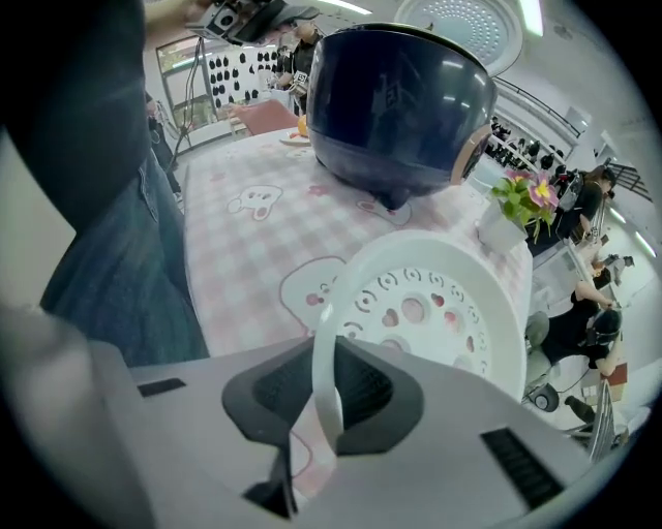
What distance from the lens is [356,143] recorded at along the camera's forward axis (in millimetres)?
158

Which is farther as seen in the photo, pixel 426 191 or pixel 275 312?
pixel 426 191

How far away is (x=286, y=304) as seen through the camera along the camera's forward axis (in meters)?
0.146

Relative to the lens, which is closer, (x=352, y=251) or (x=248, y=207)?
(x=352, y=251)

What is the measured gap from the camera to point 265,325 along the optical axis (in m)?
0.134

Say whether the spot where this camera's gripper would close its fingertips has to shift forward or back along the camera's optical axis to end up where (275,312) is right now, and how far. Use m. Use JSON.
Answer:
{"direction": "forward", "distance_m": 0.035}

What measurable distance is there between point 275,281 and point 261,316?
3.9 cm

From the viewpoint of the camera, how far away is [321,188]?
0.810 feet

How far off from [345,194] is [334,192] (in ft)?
0.062

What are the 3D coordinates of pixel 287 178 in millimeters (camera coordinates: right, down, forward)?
(-79, -154, 259)

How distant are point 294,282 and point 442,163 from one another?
222 millimetres

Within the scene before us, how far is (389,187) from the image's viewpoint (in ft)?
0.639

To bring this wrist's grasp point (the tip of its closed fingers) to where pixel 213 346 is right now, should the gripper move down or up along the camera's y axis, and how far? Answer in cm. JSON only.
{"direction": "down", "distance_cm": 2.7}

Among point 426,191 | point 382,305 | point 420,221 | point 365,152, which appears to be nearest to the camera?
point 382,305

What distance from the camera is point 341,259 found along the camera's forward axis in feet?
0.580

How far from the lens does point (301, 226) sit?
0.199m

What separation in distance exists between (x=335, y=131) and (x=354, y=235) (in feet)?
0.438

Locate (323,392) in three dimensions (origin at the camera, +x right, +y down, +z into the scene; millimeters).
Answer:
(-5, 86, 87)

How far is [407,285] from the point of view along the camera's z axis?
0.146 m

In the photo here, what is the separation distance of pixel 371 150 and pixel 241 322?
23.4 cm

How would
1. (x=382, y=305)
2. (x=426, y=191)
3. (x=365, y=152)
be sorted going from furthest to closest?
(x=426, y=191), (x=365, y=152), (x=382, y=305)

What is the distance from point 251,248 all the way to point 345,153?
0.167m

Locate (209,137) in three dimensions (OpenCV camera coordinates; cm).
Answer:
(-279.7, -289.9, 248.3)

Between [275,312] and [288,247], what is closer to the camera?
[275,312]

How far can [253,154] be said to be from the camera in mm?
318

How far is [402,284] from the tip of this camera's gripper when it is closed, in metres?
0.094

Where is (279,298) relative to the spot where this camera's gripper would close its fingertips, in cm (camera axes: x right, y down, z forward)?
(-4.3, -1.8, 4.2)
